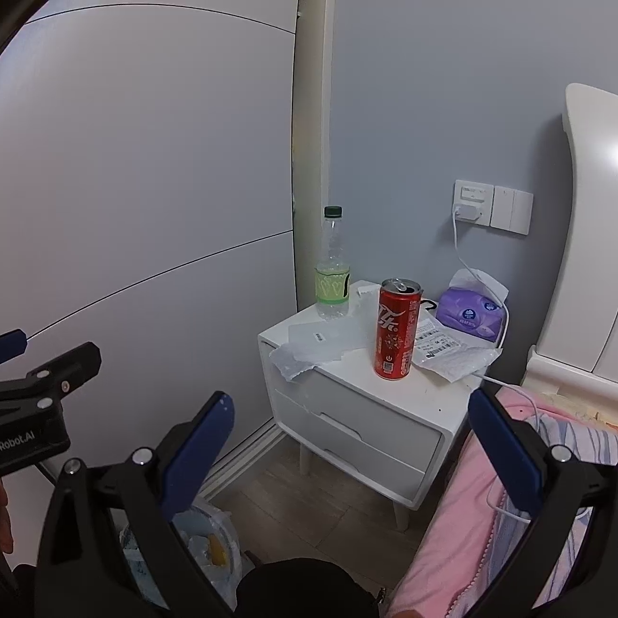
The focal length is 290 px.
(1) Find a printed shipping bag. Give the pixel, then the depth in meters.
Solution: (453, 354), 0.425 meters
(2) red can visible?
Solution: Yes
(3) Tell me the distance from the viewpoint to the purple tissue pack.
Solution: Maybe 0.510 meters.
